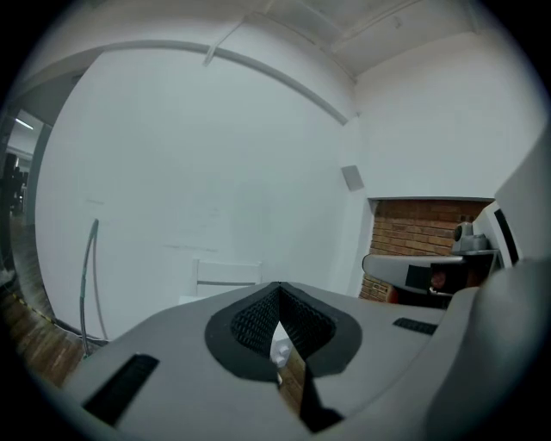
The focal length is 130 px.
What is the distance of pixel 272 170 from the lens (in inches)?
27.20

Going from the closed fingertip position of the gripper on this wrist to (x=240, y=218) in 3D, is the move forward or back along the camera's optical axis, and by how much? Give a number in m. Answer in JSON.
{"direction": "forward", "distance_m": 0.522}

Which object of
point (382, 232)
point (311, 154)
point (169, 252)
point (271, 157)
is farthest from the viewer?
point (382, 232)

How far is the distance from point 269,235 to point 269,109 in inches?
29.61

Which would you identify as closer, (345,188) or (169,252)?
(169,252)

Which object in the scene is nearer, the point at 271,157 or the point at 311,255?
the point at 271,157

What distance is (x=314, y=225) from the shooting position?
857 millimetres

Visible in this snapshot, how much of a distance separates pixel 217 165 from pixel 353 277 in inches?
48.95

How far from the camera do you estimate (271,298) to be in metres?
0.09

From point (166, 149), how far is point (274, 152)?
0.55m

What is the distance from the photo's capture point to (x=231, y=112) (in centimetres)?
55.6

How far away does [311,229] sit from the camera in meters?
0.85

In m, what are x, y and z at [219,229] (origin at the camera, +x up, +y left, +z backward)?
(-0.051, 0.271, -0.589)

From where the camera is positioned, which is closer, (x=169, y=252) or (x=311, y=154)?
(x=169, y=252)

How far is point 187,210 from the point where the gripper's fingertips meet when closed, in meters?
0.58

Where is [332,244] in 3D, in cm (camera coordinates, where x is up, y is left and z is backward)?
(-19.8, -43.6, -96.2)

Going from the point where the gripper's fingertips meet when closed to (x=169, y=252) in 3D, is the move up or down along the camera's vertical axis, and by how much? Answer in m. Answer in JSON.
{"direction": "down", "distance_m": 0.102}

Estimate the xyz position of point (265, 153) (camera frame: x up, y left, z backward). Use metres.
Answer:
(0.356, 0.062, -0.666)

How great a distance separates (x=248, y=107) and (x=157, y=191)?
25.30 inches

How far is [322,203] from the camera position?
0.88m

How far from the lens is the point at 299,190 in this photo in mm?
782

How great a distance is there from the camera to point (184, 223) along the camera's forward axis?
515mm

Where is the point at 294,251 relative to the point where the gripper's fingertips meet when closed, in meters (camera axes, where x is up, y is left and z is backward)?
(-0.149, -0.104, -0.686)

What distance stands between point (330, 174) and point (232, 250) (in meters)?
0.84

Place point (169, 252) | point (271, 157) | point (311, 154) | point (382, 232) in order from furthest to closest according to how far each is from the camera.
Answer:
point (382, 232)
point (311, 154)
point (271, 157)
point (169, 252)

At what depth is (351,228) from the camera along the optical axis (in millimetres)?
980

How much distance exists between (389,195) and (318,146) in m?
0.64
